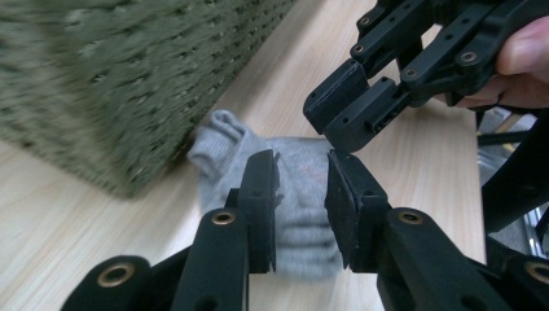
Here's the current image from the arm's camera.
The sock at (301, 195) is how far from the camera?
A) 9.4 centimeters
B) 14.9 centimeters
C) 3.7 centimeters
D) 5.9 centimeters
B
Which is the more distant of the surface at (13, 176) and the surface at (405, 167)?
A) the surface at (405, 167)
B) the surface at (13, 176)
A
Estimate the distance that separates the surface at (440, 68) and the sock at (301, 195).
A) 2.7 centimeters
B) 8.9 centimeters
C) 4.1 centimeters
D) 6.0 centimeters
B
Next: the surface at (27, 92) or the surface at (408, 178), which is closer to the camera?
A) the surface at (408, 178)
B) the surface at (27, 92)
B
